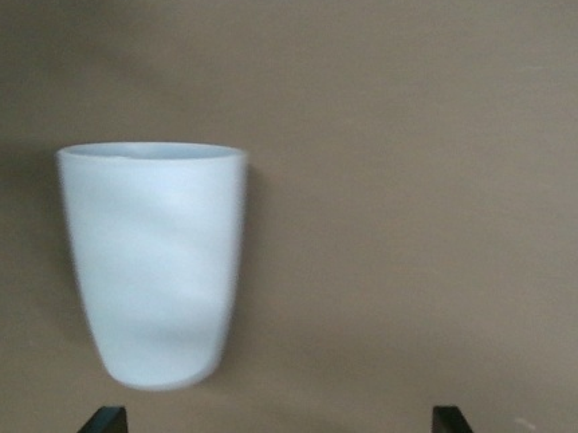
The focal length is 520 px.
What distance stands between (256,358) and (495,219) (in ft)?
0.511

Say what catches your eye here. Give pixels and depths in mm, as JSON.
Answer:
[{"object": "cup", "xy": [153, 264], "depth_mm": 204}]

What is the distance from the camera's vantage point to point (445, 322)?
293mm

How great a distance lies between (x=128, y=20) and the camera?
269 mm

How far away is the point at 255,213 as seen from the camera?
0.926ft

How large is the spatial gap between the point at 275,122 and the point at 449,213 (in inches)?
4.25

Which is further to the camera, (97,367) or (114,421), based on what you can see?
(97,367)

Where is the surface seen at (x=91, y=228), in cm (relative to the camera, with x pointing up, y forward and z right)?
(-0.5, 20.0, -7.5)

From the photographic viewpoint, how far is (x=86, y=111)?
0.273 meters

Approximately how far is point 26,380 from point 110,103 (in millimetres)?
160

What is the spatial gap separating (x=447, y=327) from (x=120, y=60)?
230 millimetres

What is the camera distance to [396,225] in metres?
0.286

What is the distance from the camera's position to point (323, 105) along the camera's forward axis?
27.7 cm

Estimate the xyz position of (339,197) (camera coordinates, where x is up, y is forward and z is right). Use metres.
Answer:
(0.010, 0.283, 0.028)

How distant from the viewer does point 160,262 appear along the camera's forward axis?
0.204 meters

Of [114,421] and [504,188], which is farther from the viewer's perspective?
[504,188]

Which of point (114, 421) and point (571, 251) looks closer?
point (114, 421)

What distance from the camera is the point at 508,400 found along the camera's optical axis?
30.0 cm
